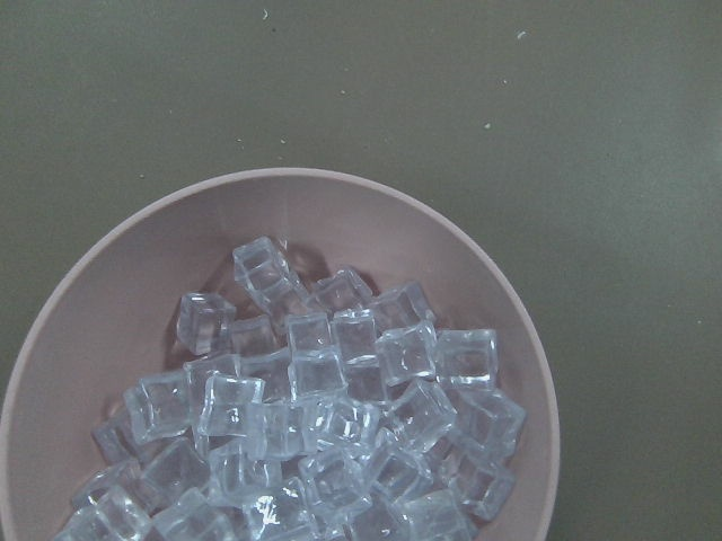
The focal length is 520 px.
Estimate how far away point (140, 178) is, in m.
0.295
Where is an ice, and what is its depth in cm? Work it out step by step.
Location: (207, 315)
Edge pixels: (200, 355), (210, 293)
Size in pixels = √((210 - 200)² + (355 - 293)²) = 63 px
Actual size ≈ 2.8 cm
Distance = focal length · actual size / size in pixels = 520 · 2.8 / 63 = 23.1 cm
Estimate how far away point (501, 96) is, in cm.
33.3
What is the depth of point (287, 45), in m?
0.322
